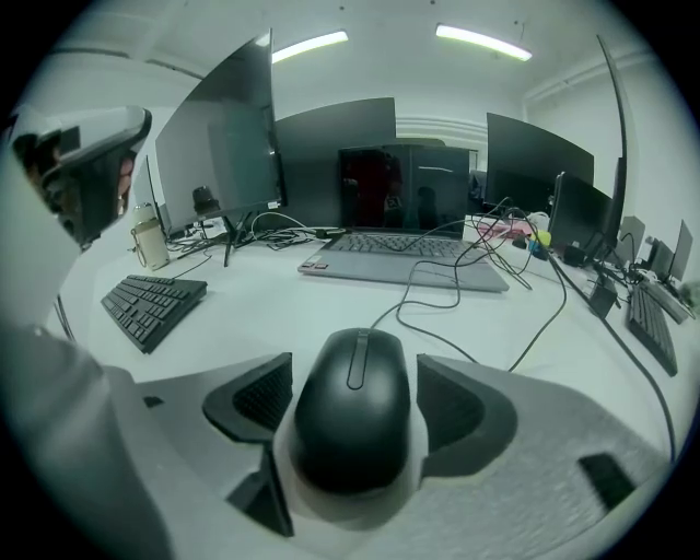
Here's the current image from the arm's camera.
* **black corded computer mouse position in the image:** column 353, row 411
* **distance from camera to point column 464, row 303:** 17.8 centimeters.
